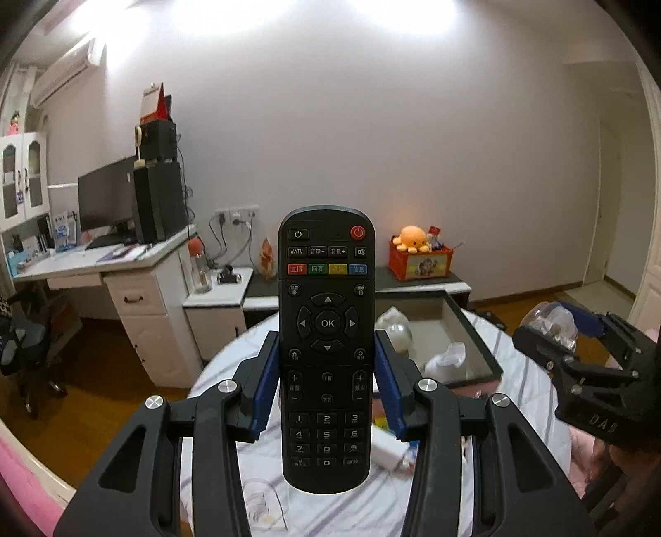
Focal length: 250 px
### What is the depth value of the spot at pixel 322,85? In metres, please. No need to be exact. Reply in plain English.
Measured from the camera, the spot at pixel 322,85 is 1.06 m away.

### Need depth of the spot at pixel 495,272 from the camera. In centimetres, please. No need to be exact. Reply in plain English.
From the lens, the spot at pixel 495,272 is about 160 cm away.

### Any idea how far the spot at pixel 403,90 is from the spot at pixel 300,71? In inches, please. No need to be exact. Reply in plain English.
In the real scene, the spot at pixel 403,90 and the spot at pixel 300,71 are separated by 22 in, point to point.

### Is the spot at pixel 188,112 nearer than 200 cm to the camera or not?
yes

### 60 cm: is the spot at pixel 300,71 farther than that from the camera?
yes

